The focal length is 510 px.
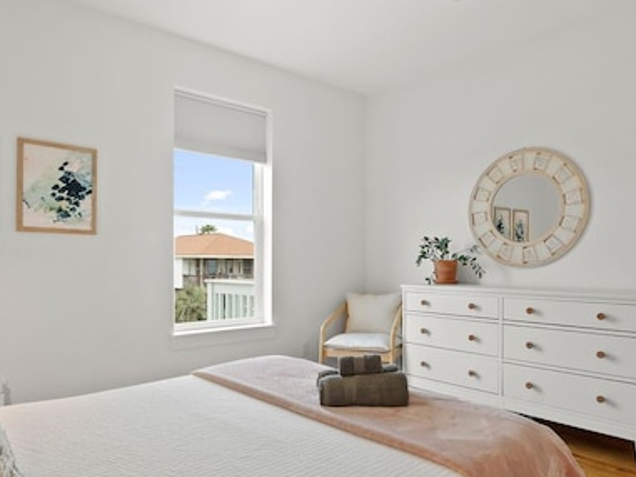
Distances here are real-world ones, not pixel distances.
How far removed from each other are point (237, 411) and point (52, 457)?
676mm

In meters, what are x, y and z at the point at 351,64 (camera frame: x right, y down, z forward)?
(0.26, -1.38, 4.24)

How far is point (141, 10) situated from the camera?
3300mm

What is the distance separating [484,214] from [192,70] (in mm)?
2435

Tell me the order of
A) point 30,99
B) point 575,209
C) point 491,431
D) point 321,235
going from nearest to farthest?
1. point 491,431
2. point 30,99
3. point 575,209
4. point 321,235

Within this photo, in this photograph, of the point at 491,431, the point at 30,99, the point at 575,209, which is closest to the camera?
the point at 491,431

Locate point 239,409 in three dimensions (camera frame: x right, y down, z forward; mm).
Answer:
(-310, 672, 1955)

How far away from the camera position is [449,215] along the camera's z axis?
433 cm

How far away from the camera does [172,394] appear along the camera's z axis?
2.15 meters

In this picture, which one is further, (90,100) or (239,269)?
(239,269)

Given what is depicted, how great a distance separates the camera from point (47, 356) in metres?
2.95

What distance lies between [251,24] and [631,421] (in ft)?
10.9

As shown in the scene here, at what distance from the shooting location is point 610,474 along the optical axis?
9.25 ft

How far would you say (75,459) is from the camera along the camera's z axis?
146cm

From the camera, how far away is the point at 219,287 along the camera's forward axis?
160 inches

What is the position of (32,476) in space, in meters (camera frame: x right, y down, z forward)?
(-0.79, 0.66, 1.34)

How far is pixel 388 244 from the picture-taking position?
15.7 ft

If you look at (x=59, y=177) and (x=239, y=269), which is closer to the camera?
(x=59, y=177)

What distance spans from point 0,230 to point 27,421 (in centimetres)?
147

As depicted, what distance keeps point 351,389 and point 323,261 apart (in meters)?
2.66

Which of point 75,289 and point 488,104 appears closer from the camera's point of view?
point 75,289

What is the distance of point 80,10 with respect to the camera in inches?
126

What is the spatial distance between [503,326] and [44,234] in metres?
2.94
